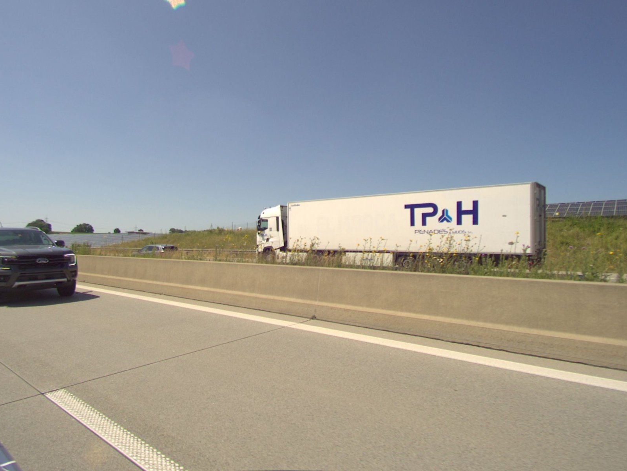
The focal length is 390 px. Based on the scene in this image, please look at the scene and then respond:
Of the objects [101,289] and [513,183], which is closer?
[101,289]

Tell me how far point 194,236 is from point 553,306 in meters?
52.8

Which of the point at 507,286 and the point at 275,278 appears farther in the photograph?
the point at 275,278

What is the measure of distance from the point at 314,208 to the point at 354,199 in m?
2.76

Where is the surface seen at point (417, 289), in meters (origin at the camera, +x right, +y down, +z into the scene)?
(1.57, 0.79, 6.05)

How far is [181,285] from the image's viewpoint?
958 centimetres

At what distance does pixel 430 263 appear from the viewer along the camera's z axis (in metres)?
7.03

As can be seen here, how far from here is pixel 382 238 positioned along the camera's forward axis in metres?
7.11

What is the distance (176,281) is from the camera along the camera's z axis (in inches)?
385

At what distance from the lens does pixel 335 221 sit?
22.6 metres

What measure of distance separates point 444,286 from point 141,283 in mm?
8351

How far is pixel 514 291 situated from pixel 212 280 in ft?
20.2

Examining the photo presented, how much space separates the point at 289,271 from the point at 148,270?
16.9 feet

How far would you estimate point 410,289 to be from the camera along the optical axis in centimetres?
605

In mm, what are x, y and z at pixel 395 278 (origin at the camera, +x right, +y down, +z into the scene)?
(1280, 655, 6210)

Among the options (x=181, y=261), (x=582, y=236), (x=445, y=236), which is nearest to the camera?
(x=445, y=236)

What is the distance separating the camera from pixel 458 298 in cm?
562

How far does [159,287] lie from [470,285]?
25.4 feet

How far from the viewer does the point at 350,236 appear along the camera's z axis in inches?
866

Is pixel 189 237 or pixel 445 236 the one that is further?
pixel 189 237

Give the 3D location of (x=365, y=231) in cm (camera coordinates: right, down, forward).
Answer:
(279, -22, 2142)

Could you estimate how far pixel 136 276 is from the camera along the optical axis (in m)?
11.0

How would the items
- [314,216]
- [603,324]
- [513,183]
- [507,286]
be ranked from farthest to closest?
[314,216] > [513,183] > [507,286] > [603,324]
